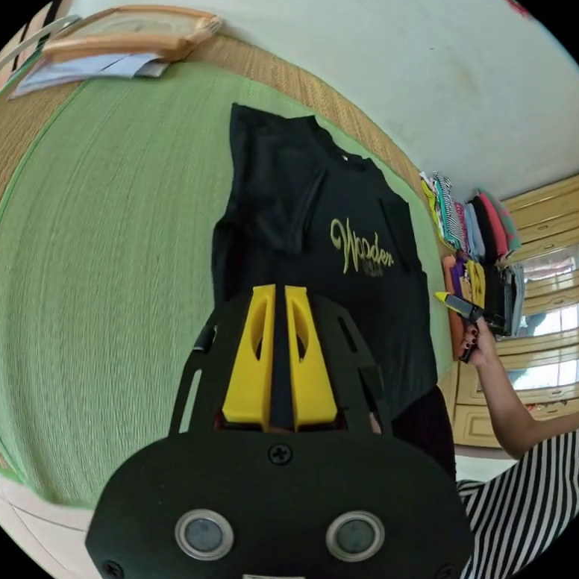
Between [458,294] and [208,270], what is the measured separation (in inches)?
32.02

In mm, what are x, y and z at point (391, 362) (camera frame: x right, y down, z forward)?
(189, 132, 349)

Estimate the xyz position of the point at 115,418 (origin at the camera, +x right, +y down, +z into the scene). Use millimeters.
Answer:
(-140, 104, 112)

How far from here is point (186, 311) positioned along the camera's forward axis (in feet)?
0.56

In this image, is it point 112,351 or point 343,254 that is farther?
point 343,254

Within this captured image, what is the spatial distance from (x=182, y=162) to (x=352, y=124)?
53.1 cm

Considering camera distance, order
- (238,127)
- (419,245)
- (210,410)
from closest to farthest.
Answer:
(210,410)
(238,127)
(419,245)

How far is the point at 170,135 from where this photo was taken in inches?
7.31

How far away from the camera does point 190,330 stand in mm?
169

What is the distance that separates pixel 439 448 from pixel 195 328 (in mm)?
584

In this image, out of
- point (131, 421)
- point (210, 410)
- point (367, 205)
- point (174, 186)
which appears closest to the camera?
point (210, 410)

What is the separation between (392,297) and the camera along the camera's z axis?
0.38 metres

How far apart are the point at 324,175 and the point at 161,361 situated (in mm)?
354

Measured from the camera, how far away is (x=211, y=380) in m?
0.07

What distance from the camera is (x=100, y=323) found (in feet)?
0.41

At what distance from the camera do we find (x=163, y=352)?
0.15m

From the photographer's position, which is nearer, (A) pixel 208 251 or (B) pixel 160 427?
(B) pixel 160 427

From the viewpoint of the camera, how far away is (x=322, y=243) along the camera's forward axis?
29.1cm

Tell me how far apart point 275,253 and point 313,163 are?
19.4cm

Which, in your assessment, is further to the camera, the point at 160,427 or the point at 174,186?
the point at 174,186

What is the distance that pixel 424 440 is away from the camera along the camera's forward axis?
355 millimetres

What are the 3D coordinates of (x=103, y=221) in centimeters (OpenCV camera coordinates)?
(-16.6, -6.2, 13.7)

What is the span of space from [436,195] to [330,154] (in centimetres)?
70.1
